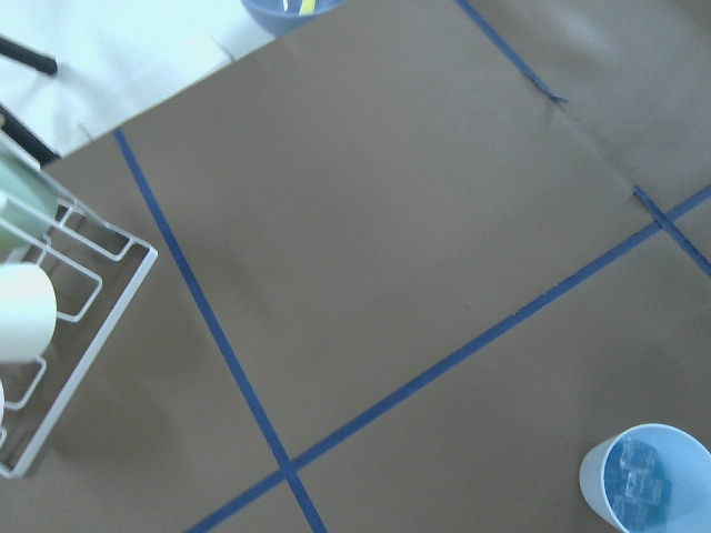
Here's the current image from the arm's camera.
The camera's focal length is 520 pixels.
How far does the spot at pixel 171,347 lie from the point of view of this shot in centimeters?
47.4
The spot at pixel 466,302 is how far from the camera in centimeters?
46.4
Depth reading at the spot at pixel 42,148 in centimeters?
59.9
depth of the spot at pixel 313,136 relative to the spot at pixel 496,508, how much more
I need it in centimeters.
13.2
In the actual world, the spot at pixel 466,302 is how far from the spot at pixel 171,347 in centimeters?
27.1
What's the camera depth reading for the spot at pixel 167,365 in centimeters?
46.9
